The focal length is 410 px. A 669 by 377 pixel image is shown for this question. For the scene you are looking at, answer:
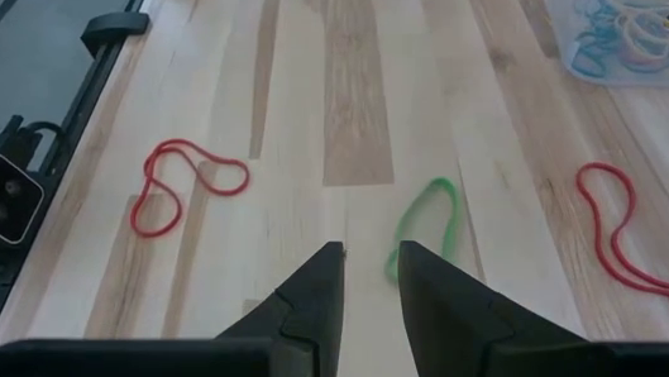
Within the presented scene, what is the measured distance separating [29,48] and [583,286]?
2.21m

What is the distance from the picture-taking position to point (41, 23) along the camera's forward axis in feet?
6.10

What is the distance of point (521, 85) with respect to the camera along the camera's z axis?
0.31m

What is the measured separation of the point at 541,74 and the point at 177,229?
0.29 meters

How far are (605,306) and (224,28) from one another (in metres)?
0.36

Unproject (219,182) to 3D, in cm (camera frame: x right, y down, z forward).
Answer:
(-7.7, -0.4, 27.6)

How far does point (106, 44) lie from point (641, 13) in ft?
1.46

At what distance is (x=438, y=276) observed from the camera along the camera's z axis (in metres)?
0.08

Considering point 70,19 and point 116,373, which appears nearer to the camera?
point 116,373

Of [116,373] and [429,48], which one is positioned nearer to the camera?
[116,373]

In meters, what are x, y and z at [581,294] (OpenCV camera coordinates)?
(0.132, 0.057, 0.219)

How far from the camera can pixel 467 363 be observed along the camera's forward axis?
2.60 inches

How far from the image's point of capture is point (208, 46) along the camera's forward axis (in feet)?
1.19

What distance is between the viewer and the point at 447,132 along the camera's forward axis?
289 mm

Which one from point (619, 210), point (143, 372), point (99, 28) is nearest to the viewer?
point (143, 372)

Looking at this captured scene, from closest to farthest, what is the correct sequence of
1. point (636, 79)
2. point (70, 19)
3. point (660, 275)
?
point (660, 275) < point (636, 79) < point (70, 19)

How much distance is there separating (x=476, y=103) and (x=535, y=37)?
97 mm

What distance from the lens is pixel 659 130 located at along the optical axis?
10.92 inches

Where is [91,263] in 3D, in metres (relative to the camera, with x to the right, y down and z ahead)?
(-0.147, 0.046, 0.248)

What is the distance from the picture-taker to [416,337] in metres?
0.09

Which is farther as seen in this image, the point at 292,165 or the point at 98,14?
the point at 98,14

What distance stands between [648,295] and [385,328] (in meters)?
0.14

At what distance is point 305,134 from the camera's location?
0.30m
